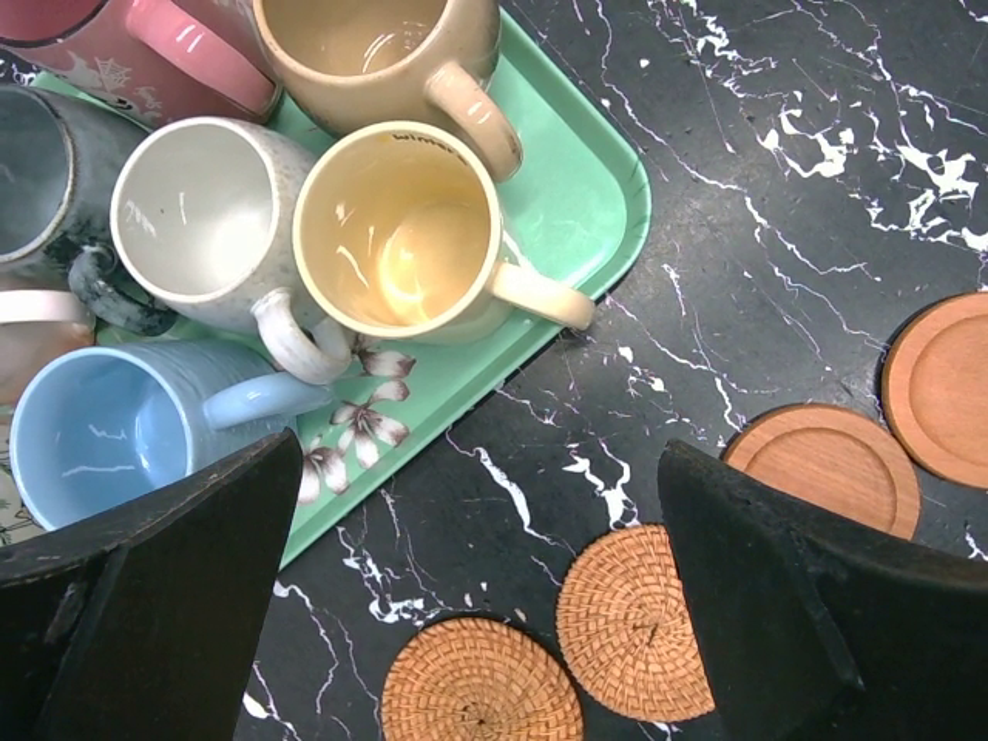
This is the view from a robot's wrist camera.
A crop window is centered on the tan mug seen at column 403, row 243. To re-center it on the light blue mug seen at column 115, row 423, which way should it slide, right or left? Left.
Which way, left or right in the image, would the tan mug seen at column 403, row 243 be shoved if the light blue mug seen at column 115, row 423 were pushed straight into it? Right.
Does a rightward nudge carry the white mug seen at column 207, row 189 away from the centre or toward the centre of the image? Toward the centre.
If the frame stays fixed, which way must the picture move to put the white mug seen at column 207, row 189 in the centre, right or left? Right.
